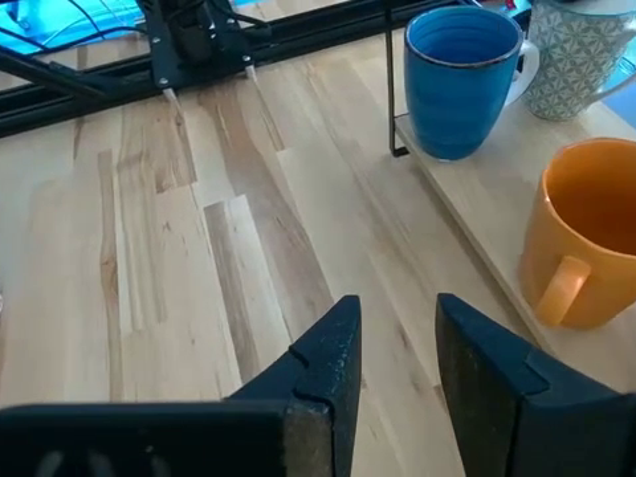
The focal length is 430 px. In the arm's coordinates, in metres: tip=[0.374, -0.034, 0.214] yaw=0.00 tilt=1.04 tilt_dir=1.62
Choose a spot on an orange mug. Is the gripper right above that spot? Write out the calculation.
Orange mug: at (626, 210)
Going straight down, the gripper lands: below the picture
Offset right in the picture ~ 0.151 m
Offset up in the picture ~ 0.132 m
Picture right, in the arm's axes = (cos(yaw), sin(yaw)) = (cos(0.00), sin(0.00)) = (1.000, 0.000)
Picture up, in the arm's axes = (-sin(yaw), cos(yaw)) = (0.000, 1.000)
Move = offset right * picture right + offset up * picture up = 0.151 * (1.000, 0.000) + 0.132 * (0.000, 1.000) = (0.151, 0.132) m
Goal = tip + move = (0.374, -0.034) + (0.151, 0.132) = (0.525, 0.098) m
Length of the move = sqrt(0.151**2 + 0.132**2) = 0.201 m
Lined up (within 0.02 m)? 0.201 >= 0.02, so no
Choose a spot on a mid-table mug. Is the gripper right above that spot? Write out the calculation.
Mid-table mug: at (582, 32)
Going straight down, the gripper lands: below the picture
Offset right in the picture ~ 0.153 m
Offset up in the picture ~ 0.273 m
Picture right, in the arm's axes = (cos(yaw), sin(yaw)) = (cos(0.00), sin(0.00)) = (1.000, 0.000)
Picture up, in the arm's axes = (-sin(yaw), cos(yaw)) = (0.000, 1.000)
Move = offset right * picture right + offset up * picture up = 0.153 * (1.000, 0.000) + 0.273 * (0.000, 1.000) = (0.153, 0.273) m
Goal = tip + move = (0.374, -0.034) + (0.153, 0.273) = (0.527, 0.239) m
Length of the move = sqrt(0.153**2 + 0.273**2) = 0.313 m
Lined up (within 0.02 m)? 0.313 >= 0.02, so no
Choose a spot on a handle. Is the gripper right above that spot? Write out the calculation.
Handle: at (567, 282)
Going straight down, the gripper lands: below the picture
Offset right in the picture ~ 0.087 m
Offset up in the picture ~ 0.065 m
Picture right, in the arm's axes = (cos(yaw), sin(yaw)) = (cos(0.00), sin(0.00)) = (1.000, 0.000)
Picture up, in the arm's axes = (-sin(yaw), cos(yaw)) = (0.000, 1.000)
Move = offset right * picture right + offset up * picture up = 0.087 * (1.000, 0.000) + 0.065 * (0.000, 1.000) = (0.087, 0.065) m
Goal = tip + move = (0.374, -0.034) + (0.087, 0.065) = (0.461, 0.031) m
Length of the move = sqrt(0.087**2 + 0.065**2) = 0.109 m
Lined up (within 0.02 m)? 0.109 >= 0.02, so no
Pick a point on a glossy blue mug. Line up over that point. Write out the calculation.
Glossy blue mug: at (467, 44)
Going straight down, the gripper lands: below the picture
Offset right in the picture ~ 0.072 m
Offset up in the picture ~ 0.296 m
Picture right, in the arm's axes = (cos(yaw), sin(yaw)) = (cos(0.00), sin(0.00)) = (1.000, 0.000)
Picture up, in the arm's axes = (-sin(yaw), cos(yaw)) = (0.000, 1.000)
Move = offset right * picture right + offset up * picture up = 0.072 * (1.000, 0.000) + 0.296 * (0.000, 1.000) = (0.072, 0.296) m
Goal = tip + move = (0.374, -0.034) + (0.072, 0.296) = (0.446, 0.262) m
Length of the move = sqrt(0.072**2 + 0.296**2) = 0.305 m
Already lined up (within 0.02 m)? 0.305 >= 0.02, so no
